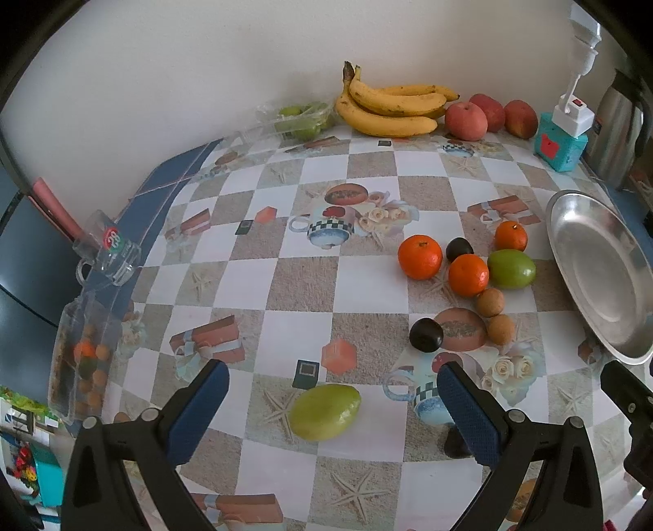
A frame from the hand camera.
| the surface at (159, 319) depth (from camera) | 10.5 inches |
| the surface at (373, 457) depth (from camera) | 6.3 inches |
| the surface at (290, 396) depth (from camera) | 7.7 inches |
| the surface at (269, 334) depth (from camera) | 9.0 inches |
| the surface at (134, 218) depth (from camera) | 16.6 inches |
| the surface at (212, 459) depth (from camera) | 6.9 inches |
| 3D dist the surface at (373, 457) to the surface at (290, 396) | 3.4 inches |
